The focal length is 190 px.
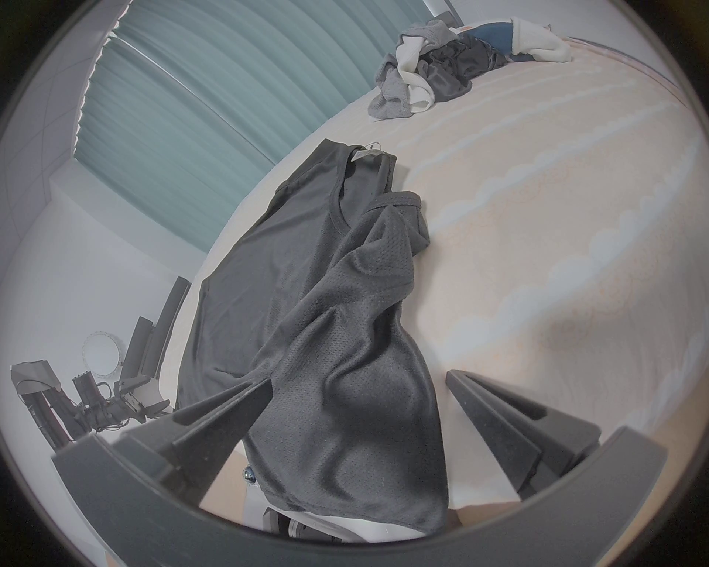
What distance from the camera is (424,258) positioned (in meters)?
0.114

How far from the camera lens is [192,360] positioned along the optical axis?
0.283m

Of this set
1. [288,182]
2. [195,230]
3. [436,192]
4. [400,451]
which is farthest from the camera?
[195,230]

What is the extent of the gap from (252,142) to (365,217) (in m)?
1.773

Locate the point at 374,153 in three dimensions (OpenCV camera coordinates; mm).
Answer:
(21, -130, 168)

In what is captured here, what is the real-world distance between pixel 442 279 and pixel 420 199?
0.069 meters

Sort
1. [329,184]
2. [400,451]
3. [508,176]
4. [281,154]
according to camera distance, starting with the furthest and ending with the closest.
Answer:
[281,154]
[329,184]
[508,176]
[400,451]

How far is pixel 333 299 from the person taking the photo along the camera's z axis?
0.102 m

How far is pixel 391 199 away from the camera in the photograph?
0.130 metres

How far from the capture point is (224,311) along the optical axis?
27.8 cm

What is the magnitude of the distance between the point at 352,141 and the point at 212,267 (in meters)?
0.648

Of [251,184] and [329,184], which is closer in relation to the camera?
[329,184]

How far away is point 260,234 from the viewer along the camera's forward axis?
0.338 m

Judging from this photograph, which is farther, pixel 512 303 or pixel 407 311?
pixel 407 311

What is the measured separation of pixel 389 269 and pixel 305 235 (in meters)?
0.150

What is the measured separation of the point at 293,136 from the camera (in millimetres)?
1252

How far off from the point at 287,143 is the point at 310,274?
5.459ft

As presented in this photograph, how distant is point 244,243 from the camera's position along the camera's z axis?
1.296 ft

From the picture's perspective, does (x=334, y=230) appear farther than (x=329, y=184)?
No

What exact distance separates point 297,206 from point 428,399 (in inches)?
11.74

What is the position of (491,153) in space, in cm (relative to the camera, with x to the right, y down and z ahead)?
(11.3, -10.7, 11.7)

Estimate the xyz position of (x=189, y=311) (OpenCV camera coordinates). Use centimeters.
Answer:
(-61.4, 10.5, 57.6)

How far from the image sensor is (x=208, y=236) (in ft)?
6.355
